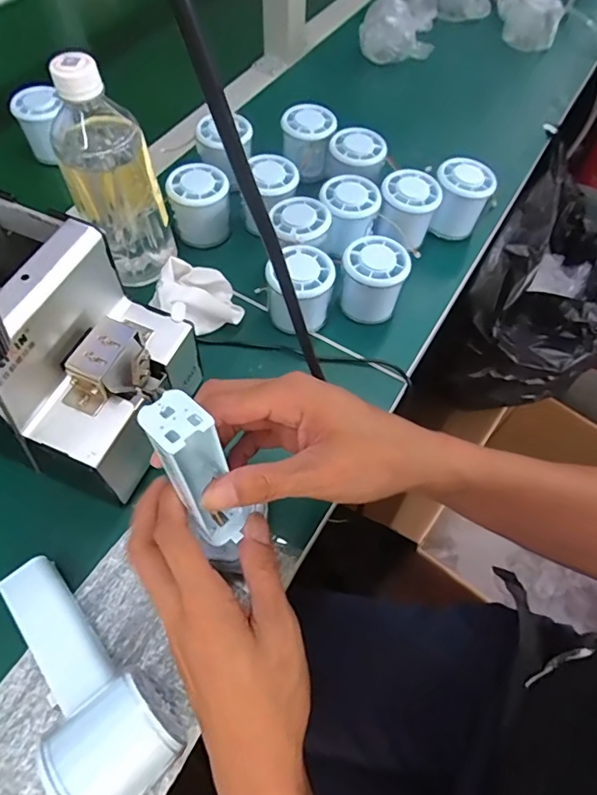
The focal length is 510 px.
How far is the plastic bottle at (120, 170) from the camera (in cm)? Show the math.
Edges: (67, 51), (145, 286)
Physical size ≈ 19.9 cm
Size in the image = √((145 − 67)² + (286 − 51)²) = 248 px
Distance = focal length × physical size ÷ size in the image = 510 × 19.9 ÷ 248 = 40.9 cm
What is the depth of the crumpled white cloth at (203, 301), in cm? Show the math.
Edges: (162, 268), (241, 320)
Physical size ≈ 8.4 cm
Size in the image = √((241 − 162)² + (320 − 268)²) = 95 px
Distance = focal length × physical size ÷ size in the image = 510 × 8.4 ÷ 95 = 45.1 cm
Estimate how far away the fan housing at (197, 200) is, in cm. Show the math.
Edges: (198, 162), (198, 249)
Physical size ≈ 8.4 cm
Size in the image = 249 − 162 = 87 px
Distance = focal length × physical size ÷ size in the image = 510 × 8.4 ÷ 87 = 49.2 cm
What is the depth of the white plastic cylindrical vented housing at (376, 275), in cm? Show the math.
Edges: (375, 235), (375, 325)
Physical size ≈ 8.0 cm
Size in the image = 325 − 235 = 90 px
Distance = focal length × physical size ÷ size in the image = 510 × 8.0 ÷ 90 = 45.3 cm
